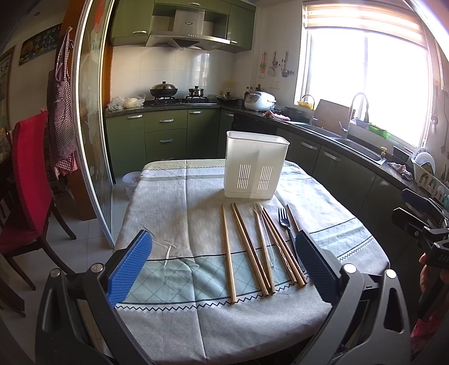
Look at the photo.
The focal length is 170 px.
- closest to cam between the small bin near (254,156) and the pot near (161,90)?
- The small bin
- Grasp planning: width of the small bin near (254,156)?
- 138 mm
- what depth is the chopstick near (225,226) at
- 350 mm
